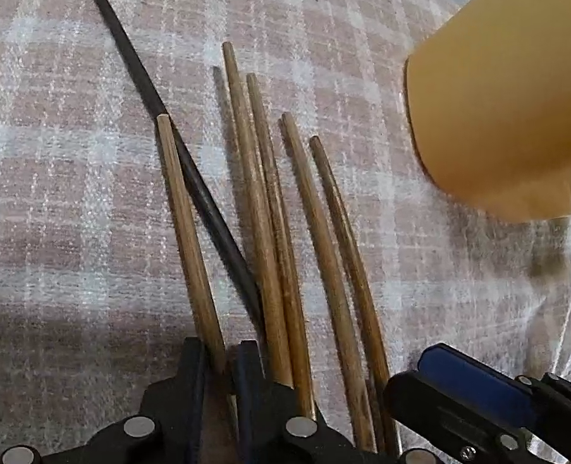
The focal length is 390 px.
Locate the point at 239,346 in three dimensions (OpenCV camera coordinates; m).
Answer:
(-0.014, 0.035, 0.116)

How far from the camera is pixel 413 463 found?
0.219ft

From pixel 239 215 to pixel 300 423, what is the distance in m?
0.087

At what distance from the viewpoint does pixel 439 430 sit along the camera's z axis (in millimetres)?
111

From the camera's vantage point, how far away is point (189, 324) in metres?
0.130

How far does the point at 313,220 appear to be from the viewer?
0.523 feet

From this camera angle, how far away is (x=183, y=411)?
8.0 cm

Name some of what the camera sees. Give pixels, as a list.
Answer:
- black chopstick [139,72]
- yellow plastic container [549,93]

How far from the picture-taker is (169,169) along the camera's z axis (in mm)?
132

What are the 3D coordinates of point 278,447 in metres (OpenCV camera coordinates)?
(0.000, 0.044, 0.071)

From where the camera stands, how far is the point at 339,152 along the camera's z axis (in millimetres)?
171

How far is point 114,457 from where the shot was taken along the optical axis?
0.194 ft

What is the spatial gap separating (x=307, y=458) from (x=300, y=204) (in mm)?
107
